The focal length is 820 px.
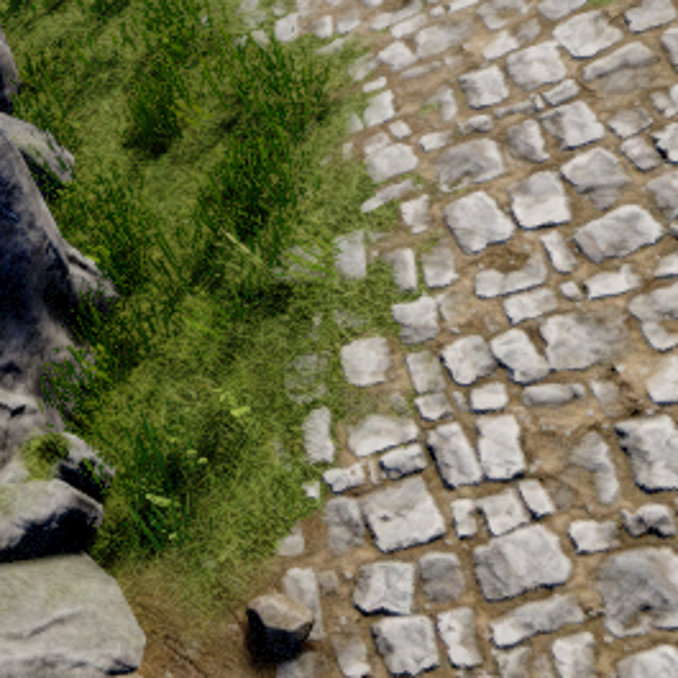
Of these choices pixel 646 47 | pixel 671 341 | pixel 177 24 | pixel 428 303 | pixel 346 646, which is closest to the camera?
pixel 346 646

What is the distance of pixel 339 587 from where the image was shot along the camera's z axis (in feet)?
13.0

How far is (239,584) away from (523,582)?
135 centimetres

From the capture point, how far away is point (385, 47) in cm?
654

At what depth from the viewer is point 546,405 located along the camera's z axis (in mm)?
4390

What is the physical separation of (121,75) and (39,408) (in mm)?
4187

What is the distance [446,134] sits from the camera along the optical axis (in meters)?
5.70

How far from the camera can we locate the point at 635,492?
13.3 feet

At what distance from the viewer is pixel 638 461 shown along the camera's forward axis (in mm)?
4138

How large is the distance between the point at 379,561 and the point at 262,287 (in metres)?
1.83

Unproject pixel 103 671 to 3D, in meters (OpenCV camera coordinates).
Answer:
(-1.12, 1.59, 3.59)

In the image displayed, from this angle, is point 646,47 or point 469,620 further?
point 646,47

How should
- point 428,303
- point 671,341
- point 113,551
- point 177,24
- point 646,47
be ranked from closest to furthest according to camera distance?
point 113,551 → point 671,341 → point 428,303 → point 646,47 → point 177,24

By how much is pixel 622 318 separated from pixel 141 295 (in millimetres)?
2848

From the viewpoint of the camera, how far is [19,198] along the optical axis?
14.4 feet

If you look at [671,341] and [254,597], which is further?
[671,341]

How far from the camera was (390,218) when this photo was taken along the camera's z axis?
5346mm

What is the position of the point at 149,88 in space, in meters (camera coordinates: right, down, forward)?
(-1.52, -1.89, 6.68)

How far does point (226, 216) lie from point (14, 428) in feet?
6.13

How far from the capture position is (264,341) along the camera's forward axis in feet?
16.1

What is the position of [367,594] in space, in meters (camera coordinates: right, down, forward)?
(0.13, 1.25, 3.92)

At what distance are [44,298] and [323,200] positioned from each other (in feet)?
6.24
